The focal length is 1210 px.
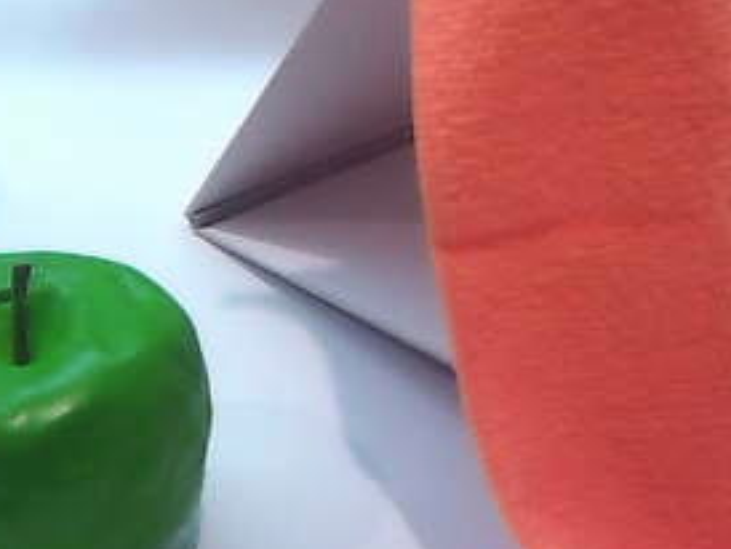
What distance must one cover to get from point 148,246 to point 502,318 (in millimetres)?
182

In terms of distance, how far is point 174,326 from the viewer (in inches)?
10.63

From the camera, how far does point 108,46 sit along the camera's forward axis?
21.13 inches

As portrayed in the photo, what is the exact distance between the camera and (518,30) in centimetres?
23.8

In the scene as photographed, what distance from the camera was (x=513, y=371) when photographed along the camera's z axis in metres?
0.262

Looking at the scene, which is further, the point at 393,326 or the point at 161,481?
the point at 393,326

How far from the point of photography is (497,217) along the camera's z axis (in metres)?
0.254

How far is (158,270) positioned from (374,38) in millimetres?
108

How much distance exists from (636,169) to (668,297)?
2.8 centimetres

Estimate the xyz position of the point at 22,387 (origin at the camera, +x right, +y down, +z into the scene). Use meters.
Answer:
(-0.069, 0.023, 0.246)

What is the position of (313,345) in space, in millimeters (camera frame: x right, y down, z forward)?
(-16, 21, 369)

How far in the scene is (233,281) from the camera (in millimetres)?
393

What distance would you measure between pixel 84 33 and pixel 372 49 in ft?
0.756

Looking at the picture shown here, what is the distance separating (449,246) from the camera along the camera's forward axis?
0.259 meters

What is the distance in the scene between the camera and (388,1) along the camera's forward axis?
0.334 m

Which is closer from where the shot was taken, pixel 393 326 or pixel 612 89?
pixel 612 89

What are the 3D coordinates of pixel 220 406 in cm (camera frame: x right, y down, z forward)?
(-4.1, 3.7, 34.4)

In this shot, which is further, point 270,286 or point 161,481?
point 270,286

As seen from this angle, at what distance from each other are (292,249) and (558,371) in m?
0.156

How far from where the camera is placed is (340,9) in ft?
1.075

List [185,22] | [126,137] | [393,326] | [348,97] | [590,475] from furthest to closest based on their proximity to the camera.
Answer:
[185,22], [126,137], [348,97], [393,326], [590,475]

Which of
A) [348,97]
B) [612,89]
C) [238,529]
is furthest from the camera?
[348,97]

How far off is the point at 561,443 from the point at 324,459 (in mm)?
85
